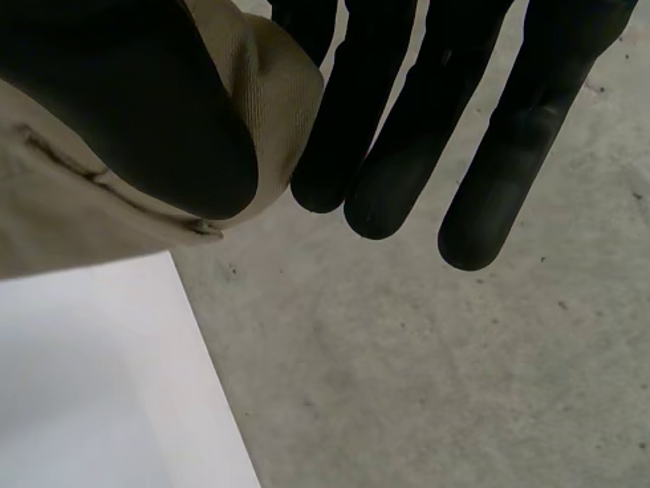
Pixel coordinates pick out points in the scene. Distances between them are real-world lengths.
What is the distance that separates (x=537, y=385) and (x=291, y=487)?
1.135 ft

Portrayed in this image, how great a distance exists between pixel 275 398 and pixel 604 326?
0.414m

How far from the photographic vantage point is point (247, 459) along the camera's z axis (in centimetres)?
69.6

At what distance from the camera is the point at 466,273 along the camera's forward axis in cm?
63.5

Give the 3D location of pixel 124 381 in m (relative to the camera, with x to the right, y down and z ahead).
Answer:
(-0.204, 0.140, 0.521)

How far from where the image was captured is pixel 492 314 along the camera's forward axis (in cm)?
63.1

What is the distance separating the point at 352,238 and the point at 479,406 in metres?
0.258

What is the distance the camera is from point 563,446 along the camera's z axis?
616 mm

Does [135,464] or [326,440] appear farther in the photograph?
[326,440]

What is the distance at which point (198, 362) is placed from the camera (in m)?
0.674

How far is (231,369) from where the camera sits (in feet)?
2.332

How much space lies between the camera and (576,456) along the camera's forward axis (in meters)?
0.613

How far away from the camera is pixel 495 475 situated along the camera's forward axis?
24.97 inches

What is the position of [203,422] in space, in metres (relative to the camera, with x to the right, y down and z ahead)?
(-0.149, 0.219, 0.633)

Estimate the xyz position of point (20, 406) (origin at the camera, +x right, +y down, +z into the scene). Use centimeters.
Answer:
(-23.8, 12.7, 39.6)

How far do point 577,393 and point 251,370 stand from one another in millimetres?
405

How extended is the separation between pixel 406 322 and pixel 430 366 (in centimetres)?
6.1

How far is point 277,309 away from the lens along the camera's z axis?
69.4cm

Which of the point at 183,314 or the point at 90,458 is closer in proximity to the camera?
the point at 90,458

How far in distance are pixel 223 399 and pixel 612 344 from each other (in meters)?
0.487

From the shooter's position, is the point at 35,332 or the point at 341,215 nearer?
the point at 35,332
